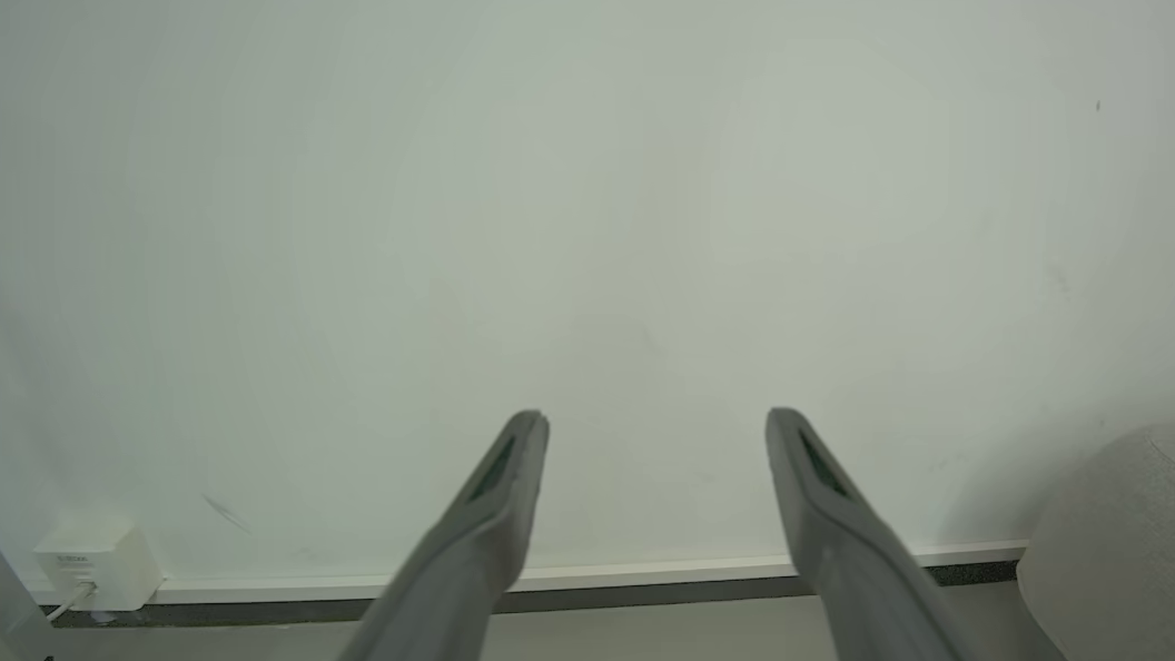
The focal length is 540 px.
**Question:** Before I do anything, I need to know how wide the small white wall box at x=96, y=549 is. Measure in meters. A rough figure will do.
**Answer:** 0.11 meters

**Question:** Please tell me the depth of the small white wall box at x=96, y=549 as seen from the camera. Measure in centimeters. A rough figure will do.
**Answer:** 55 centimeters

